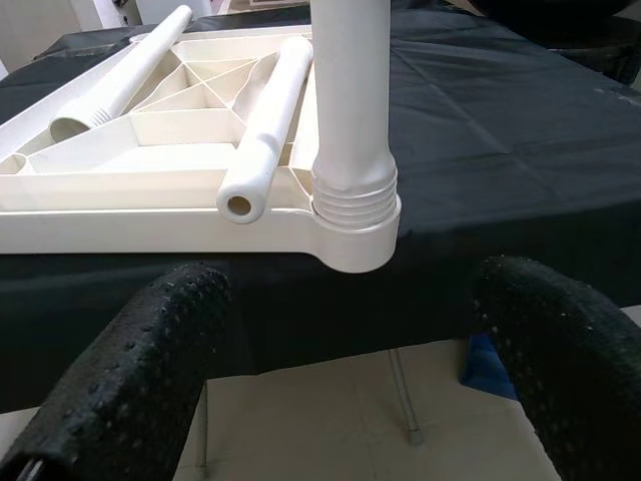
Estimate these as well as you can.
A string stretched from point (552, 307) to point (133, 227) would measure 26.1 cm.
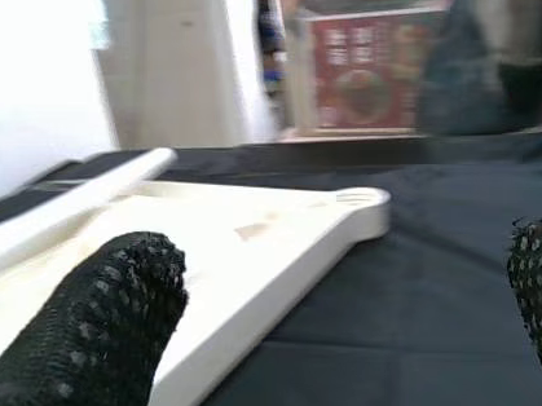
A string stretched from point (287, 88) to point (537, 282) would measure 87.3 cm.
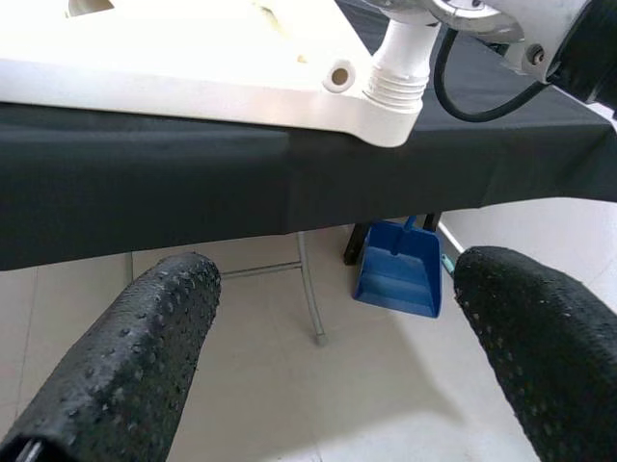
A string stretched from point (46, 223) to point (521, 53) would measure 33.2 cm.
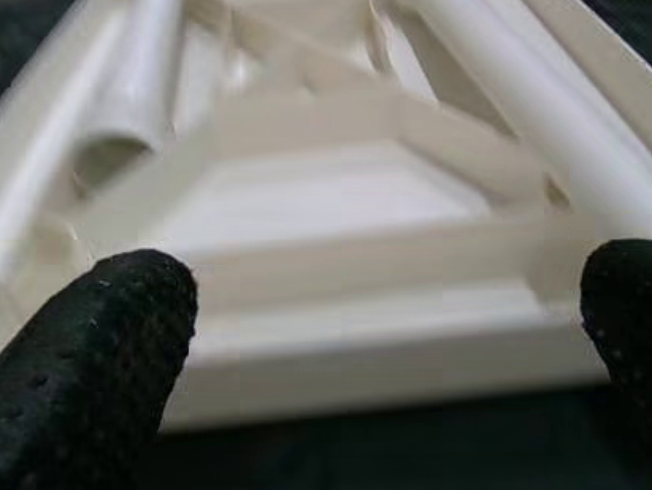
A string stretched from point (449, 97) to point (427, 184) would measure 7.8 cm.
